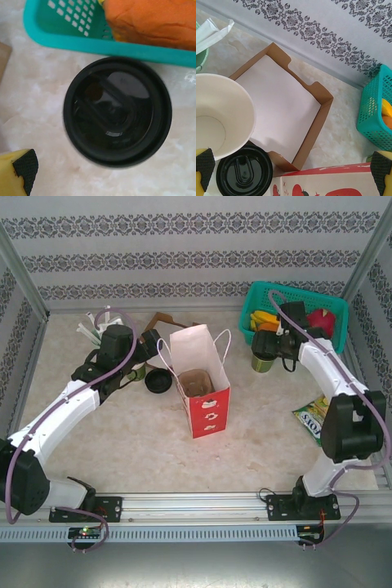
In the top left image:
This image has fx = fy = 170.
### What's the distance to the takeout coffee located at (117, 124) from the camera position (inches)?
4.9 inches

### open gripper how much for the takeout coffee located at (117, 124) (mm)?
81 millimetres

